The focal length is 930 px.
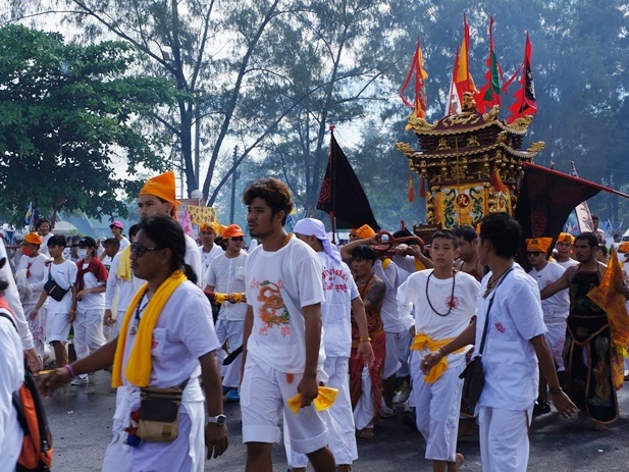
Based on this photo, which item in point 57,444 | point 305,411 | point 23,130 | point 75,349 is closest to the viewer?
point 305,411

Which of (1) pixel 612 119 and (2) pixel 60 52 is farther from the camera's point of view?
(1) pixel 612 119

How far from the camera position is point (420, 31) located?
158 feet

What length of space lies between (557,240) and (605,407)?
74.9 inches

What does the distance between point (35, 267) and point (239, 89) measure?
88.0 ft

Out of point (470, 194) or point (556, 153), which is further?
point (556, 153)

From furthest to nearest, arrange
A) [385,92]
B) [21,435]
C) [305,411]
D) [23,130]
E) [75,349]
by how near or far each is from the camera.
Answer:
[385,92] > [23,130] > [75,349] > [305,411] > [21,435]

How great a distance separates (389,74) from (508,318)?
36.2 meters

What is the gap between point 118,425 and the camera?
426 cm

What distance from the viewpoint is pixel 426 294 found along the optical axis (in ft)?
23.5

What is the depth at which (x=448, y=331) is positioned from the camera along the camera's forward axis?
706cm

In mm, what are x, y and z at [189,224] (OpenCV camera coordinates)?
(-2997, -268, 22237)

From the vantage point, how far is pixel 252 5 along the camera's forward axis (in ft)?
125

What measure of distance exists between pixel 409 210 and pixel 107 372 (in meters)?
54.0

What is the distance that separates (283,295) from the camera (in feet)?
18.0

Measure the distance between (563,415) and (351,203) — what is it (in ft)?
21.8

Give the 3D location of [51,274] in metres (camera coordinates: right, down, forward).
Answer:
(-3.39, 0.50, 11.96)

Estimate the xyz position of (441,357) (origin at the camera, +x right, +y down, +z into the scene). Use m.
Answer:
(0.82, 0.78, 5.98)

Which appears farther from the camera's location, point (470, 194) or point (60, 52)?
point (60, 52)

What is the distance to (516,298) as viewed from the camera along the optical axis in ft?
17.5

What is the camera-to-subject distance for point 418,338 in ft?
23.6

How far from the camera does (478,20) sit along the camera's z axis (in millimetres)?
51180

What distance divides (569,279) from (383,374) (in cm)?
219
